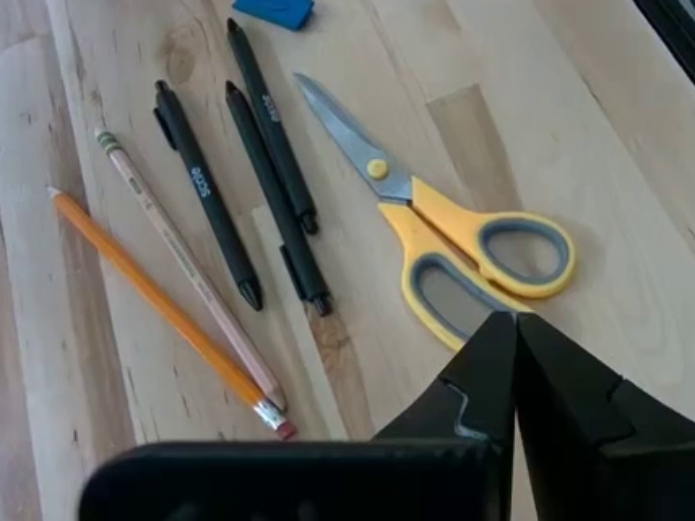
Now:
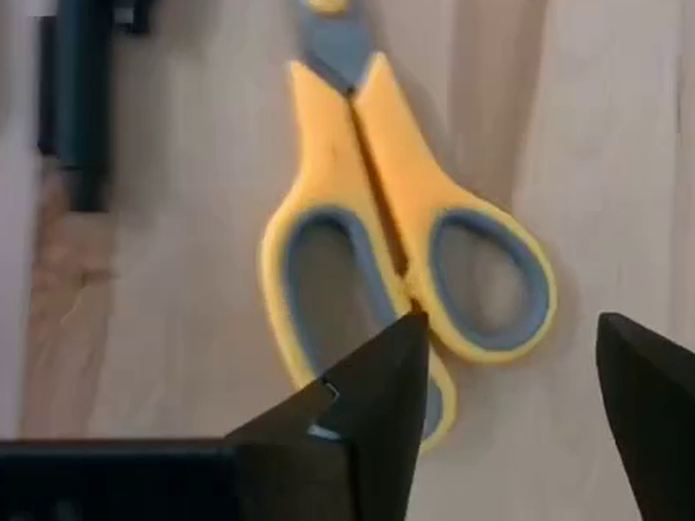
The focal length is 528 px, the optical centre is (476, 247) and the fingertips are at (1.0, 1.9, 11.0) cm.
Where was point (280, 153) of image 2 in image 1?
[391, 245]
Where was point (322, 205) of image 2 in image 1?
[420, 257]
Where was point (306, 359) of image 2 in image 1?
[452, 334]
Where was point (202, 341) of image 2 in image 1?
[399, 350]
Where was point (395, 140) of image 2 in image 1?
[440, 210]
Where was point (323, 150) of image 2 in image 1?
[409, 232]
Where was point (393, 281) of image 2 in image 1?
[474, 275]
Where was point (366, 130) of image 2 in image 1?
[423, 213]
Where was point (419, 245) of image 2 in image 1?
[477, 251]
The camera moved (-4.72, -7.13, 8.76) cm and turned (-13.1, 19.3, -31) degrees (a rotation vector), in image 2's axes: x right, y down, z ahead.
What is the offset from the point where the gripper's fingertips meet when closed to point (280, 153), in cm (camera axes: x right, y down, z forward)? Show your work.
Match in image 1: (391, 245)
Lens distortion: small
With the camera's turn undone = (391, 245) rotated by (13.1, -19.3, 31) degrees = (243, 16)
Disparity in y = 16 - 153 = -137 px
Pixels from centre = 16 - 247 = -231 px
Depth = (focal length · move down - pixels from centre · move ahead) / disparity = (528 · (-7.13) - (-231) · 8.76) / (-137) = (-3764.64 - (-2023.56)) / (-137) = -1741.08 / (-137) = 12.7 cm
Right of the camera = (x - centre x) · depth / focal length = (280 - 476) · 12.7 / 528 = -4.7 cm
Down from the camera = (y - centre y) · depth / focal length = (153 - 247) · 12.7 / 528 = -2.3 cm
Offset = (right, down, depth) - fingertips = (-4.7, -2.3, 12.7) - (1.0, 1.9, 11.0) = (-5.7, -4.2, 1.7) cm
Is that point where the fingertips would close? no
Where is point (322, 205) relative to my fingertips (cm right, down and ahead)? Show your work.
Match in image 1: (420, 257)
Lens distortion: small
With the camera's turn undone = (420, 257) rotated by (13.1, -19.3, 31) degrees = (268, 48)
Disparity in y = 48 - 205 = -157 px
Pixels from centre = 48 - 247 = -199 px
Depth = (focal length · move down - pixels from centre · move ahead) / disparity = (528 · (-7.13) - (-199) · 8.76) / (-157) = (-3764.64 - (-1743.24)) / (-157) = -2021.4 / (-157) = 12.9 cm
Right of the camera = (x - centre x) · depth / focal length = (322 - 476) · 12.9 / 528 = -3.8 cm
Down from the camera = (y - centre y) · depth / focal length = (205 - 247) · 12.9 / 528 = -1.0 cm
Offset = (right, down, depth) - fingertips = (-3.8, -1.0, 12.9) - (1.0, 1.9, 11.0) = (-4.8, -2.9, 1.9) cm
Is that point where the fingertips would close? no
